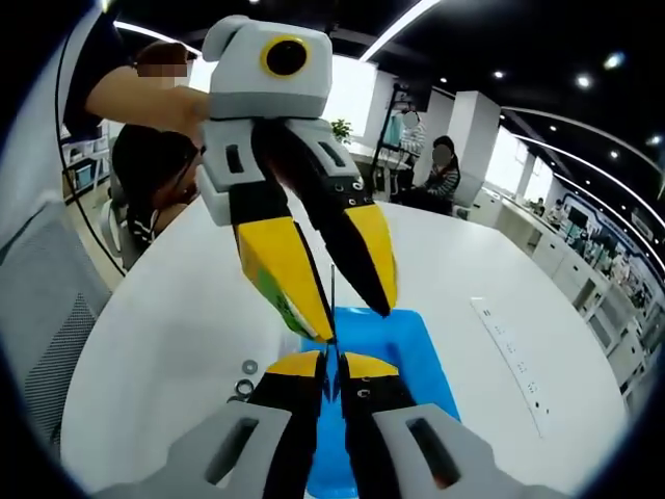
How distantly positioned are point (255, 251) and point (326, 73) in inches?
4.65

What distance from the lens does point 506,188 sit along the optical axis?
3.933 meters

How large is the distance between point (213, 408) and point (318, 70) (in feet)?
0.873

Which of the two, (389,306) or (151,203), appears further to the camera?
(151,203)

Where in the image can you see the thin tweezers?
(333, 296)

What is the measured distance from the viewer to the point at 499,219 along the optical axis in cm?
226.0

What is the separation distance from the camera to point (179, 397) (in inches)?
5.04

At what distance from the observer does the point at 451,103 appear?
336.8 cm

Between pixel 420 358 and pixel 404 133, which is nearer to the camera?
pixel 420 358

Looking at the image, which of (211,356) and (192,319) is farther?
(192,319)

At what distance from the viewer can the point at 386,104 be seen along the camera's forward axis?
138.29 inches

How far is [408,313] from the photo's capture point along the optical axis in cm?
21.5

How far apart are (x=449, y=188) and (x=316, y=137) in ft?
6.410

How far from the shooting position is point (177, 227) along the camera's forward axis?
0.346 meters

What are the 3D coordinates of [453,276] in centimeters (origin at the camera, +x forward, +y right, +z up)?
(39.5, 24.2, -4.5)

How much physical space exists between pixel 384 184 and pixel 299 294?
2282 mm

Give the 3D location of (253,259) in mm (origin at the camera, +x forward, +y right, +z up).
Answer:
(78, -30, -2)

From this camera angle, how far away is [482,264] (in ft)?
1.547
